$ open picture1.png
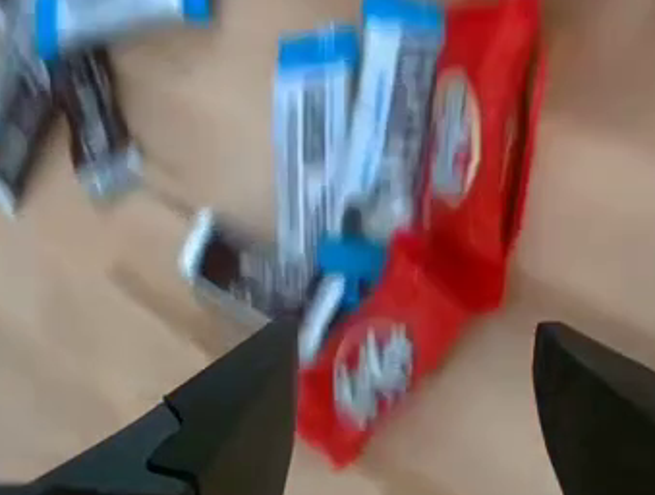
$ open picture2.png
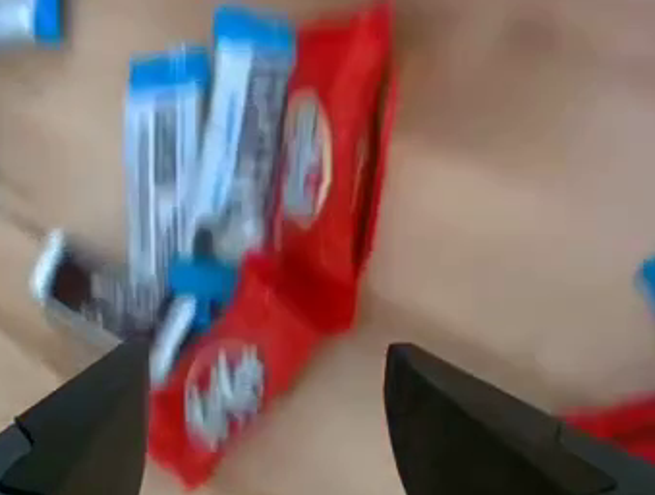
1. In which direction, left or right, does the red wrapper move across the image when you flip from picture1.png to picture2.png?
left
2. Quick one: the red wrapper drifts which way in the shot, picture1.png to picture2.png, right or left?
left
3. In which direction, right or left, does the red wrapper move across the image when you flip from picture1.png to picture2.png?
left
